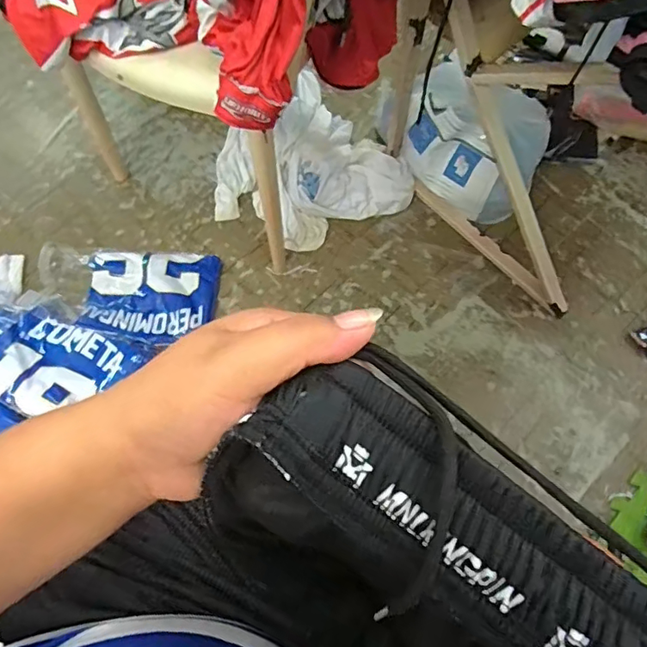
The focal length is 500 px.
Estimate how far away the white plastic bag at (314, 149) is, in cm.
107.8
